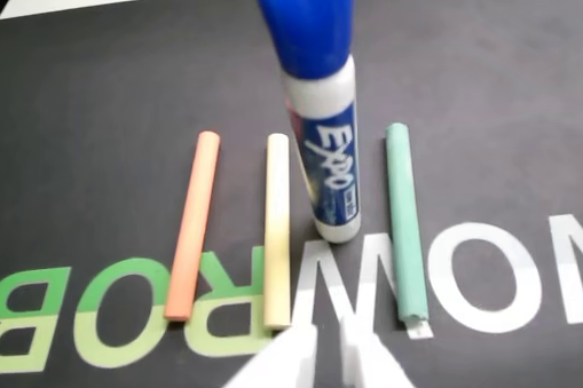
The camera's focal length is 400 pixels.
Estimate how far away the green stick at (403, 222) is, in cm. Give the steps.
True size: about 8.4 cm
Endpoints: (392, 124), (416, 338)
Size in the image = sqrt((416 - 392)^2 + (338 - 124)^2) = 215 px
Depth = focal length * true size / size in the image = 400 * 8.4 / 215 = 15.6 cm
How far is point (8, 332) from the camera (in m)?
0.150
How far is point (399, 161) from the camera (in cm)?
16.3
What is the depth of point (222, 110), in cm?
20.1
